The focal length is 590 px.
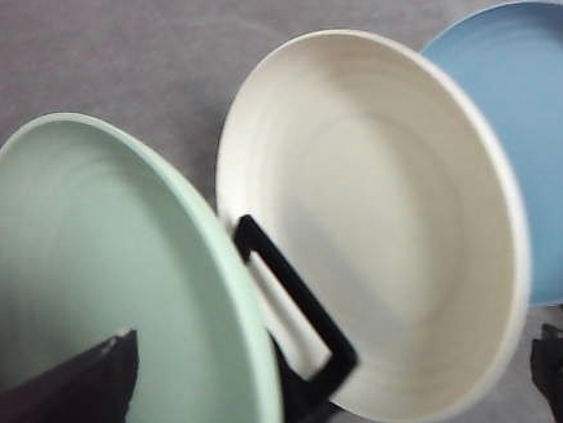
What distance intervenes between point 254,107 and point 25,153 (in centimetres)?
12.7

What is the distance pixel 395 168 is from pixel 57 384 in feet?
0.763

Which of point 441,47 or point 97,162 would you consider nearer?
point 97,162

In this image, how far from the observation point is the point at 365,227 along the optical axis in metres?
0.332

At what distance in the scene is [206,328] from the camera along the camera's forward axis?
223 mm

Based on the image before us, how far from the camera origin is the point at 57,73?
0.505m

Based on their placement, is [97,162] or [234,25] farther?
[234,25]

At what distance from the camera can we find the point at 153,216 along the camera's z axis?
0.242m

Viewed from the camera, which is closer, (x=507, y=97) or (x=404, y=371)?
(x=404, y=371)

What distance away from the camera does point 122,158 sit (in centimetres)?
24.4

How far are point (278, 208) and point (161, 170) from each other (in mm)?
170

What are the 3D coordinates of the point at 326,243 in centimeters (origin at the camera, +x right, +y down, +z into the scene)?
(2.7, 1.9, 35.2)

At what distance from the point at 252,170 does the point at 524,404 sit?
0.795 ft

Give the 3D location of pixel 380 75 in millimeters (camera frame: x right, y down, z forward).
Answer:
(50, -68, 296)

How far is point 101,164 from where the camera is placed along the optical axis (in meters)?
0.257

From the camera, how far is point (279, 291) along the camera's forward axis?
0.383 meters

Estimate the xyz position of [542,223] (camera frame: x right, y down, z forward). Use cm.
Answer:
(17.8, 0.8, 38.8)

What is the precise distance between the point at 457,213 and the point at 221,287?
0.128 metres

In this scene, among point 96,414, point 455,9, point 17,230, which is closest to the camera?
point 96,414

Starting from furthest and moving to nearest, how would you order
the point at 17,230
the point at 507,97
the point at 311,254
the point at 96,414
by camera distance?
the point at 507,97 > the point at 311,254 > the point at 17,230 > the point at 96,414

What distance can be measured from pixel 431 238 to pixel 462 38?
18.1 cm

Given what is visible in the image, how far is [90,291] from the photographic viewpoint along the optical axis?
0.925 feet

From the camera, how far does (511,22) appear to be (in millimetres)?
388
